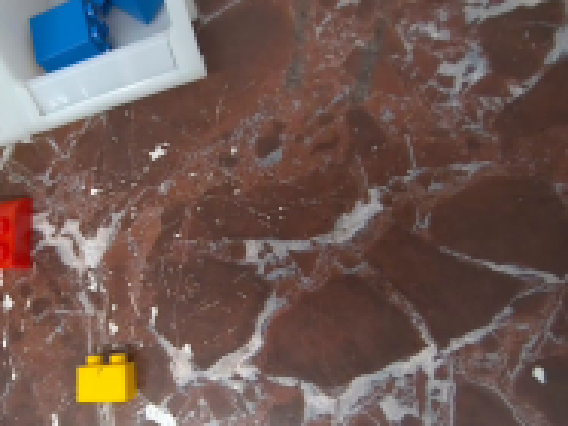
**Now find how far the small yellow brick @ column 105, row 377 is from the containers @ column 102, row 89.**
0.162 m

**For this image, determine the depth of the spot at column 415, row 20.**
0.269 m

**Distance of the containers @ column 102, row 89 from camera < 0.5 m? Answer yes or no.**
Yes

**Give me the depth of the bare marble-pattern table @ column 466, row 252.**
0.240 m

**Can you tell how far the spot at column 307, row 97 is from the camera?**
0.265 m

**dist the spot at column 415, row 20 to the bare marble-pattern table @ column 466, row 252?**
0.133 m

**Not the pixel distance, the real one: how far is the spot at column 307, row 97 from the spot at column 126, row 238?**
0.144 m

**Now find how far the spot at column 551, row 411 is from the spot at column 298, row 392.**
0.123 m

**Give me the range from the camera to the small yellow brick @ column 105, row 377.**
0.223 m

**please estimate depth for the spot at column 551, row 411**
0.222 m

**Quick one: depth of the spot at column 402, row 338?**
0.233 m

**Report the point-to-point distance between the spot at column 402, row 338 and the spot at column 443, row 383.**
0.029 m

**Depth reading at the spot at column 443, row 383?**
0.228 m

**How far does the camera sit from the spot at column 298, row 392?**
0.230 m

